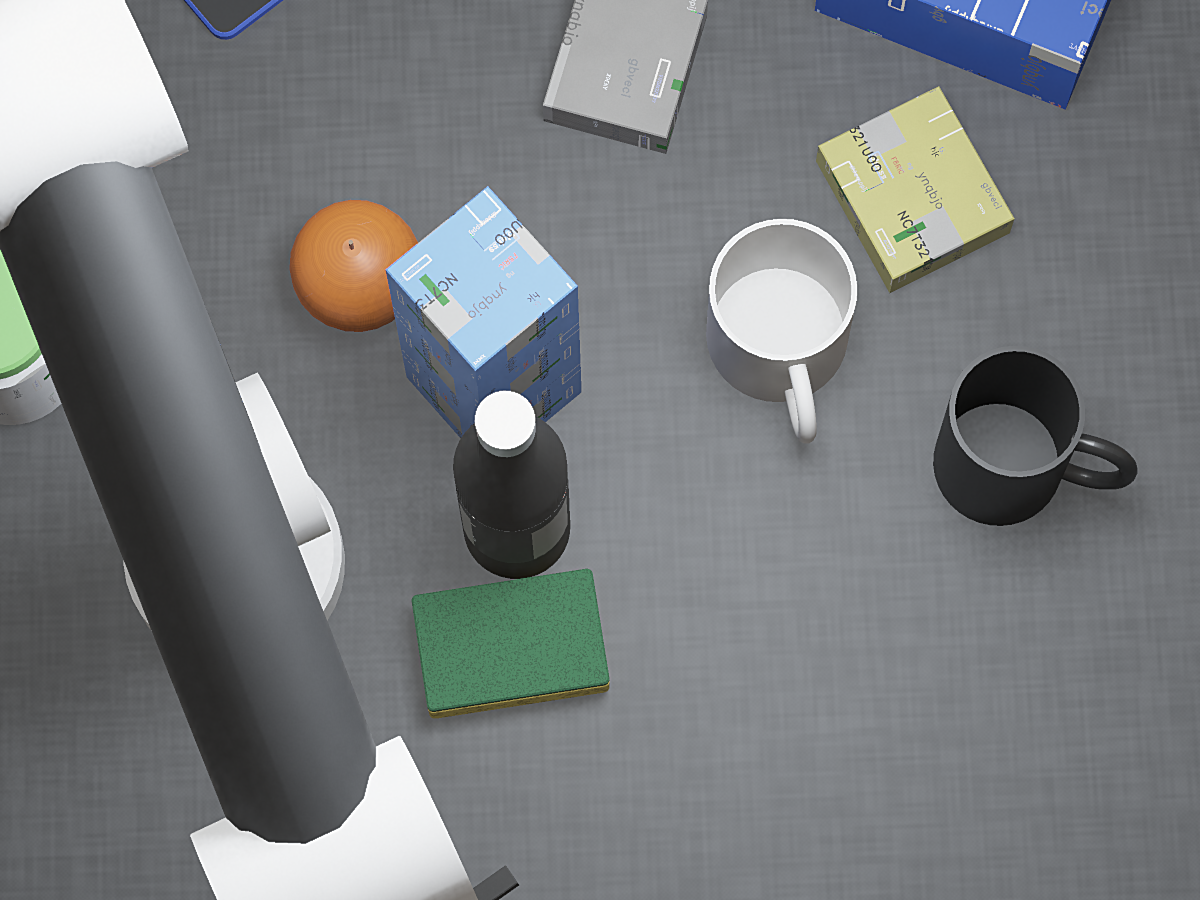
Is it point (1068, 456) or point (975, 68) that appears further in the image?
point (975, 68)

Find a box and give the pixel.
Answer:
(914, 189)

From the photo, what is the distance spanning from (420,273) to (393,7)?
307 millimetres

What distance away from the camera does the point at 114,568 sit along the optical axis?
2.19m

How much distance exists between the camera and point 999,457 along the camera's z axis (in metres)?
2.20

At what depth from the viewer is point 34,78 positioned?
157.8 centimetres

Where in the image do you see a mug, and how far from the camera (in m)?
(781, 314), 2.218 m

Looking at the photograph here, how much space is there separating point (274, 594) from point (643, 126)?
65.1 cm

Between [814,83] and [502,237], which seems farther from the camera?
[814,83]

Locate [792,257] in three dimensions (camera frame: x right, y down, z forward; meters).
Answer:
(0.108, -0.108, 2.201)

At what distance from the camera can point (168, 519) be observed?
5.326ft

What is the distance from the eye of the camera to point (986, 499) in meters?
2.14

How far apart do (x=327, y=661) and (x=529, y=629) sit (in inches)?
19.63

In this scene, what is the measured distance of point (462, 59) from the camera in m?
2.26

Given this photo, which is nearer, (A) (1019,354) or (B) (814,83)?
(A) (1019,354)

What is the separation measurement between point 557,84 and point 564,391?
18.2 cm

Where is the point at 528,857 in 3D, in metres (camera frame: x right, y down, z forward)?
(-0.039, 0.223, 2.145)

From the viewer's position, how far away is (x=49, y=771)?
2158 mm

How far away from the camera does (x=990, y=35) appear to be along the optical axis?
2192mm
